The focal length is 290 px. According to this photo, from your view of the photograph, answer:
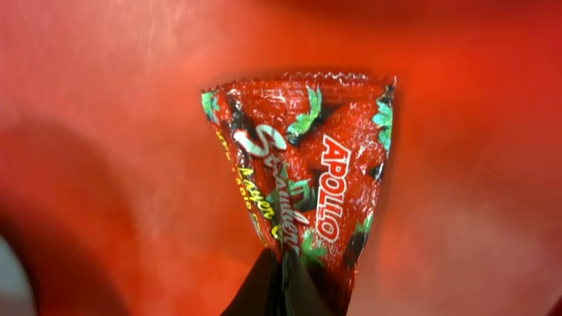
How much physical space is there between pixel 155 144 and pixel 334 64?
6.5 cm

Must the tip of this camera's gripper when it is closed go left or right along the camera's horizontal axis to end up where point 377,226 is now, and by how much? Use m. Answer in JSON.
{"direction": "right", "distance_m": 0.034}

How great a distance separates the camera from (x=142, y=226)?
10.3cm

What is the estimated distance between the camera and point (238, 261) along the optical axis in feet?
0.34

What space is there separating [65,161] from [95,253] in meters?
0.04

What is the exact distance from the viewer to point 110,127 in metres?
0.10

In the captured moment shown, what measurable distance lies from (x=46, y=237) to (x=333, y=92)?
11.8 cm

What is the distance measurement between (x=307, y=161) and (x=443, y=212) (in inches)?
1.96

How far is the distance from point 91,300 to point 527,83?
170 mm

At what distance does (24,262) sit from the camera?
0.11 meters

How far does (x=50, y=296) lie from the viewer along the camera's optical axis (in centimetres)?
11.1

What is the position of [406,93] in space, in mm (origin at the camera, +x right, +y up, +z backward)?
(40, 20, -89)

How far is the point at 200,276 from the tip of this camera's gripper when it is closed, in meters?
0.03

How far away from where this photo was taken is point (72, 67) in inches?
3.78

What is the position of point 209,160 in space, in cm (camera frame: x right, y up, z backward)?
(-2.4, -0.1, -9.7)

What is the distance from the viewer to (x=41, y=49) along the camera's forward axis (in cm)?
9.6

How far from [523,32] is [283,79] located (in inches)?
2.86

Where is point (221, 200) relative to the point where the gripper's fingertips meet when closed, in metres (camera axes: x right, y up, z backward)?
(-0.020, 0.020, -0.005)

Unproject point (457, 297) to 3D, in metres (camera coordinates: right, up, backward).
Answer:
(0.063, -0.049, -0.099)

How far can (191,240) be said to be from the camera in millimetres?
103

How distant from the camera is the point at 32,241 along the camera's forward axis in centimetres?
10.8

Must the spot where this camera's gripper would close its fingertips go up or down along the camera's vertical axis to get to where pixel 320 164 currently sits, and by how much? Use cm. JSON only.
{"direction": "up", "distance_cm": 3.3}
